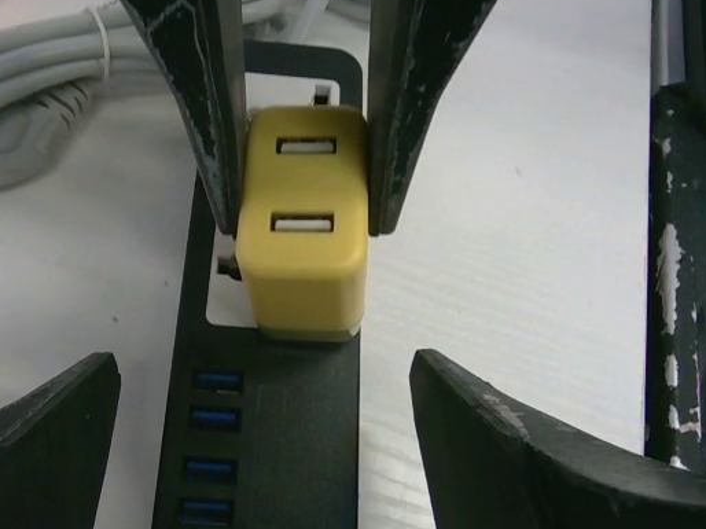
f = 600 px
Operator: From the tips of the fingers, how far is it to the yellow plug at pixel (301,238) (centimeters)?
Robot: 4.5
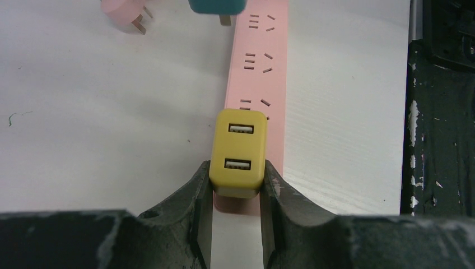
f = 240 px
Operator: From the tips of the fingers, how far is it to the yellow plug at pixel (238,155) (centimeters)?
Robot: 3.8
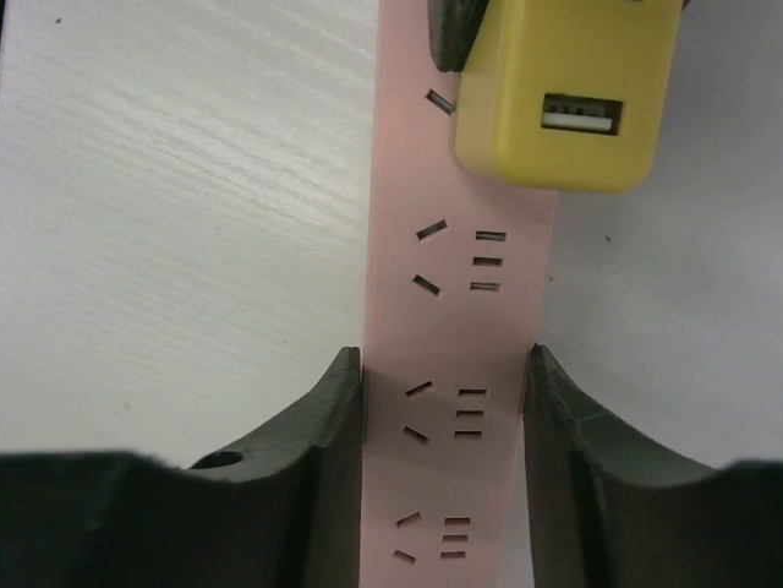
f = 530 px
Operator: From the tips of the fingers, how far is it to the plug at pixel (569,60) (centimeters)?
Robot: 9.2
